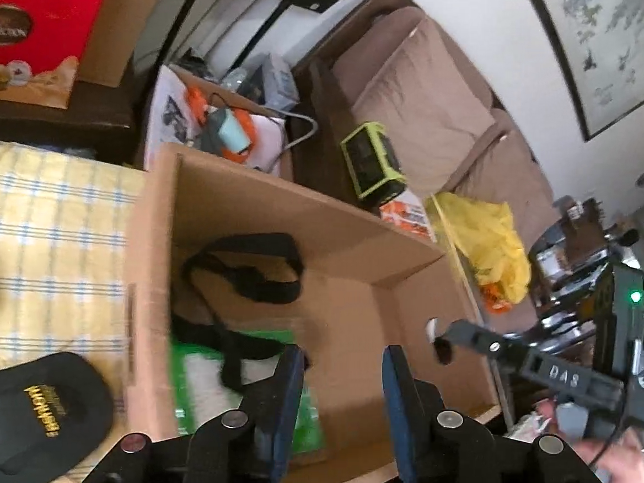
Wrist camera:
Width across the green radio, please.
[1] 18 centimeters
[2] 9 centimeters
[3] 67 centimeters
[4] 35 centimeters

2

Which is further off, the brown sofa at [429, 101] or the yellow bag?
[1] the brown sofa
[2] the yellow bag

2

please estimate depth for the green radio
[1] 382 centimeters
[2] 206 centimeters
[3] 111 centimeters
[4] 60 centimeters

4

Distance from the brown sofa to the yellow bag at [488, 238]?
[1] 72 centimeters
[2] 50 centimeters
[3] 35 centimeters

2

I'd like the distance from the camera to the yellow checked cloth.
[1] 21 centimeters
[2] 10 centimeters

1

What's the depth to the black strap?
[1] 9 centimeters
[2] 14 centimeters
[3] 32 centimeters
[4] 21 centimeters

3

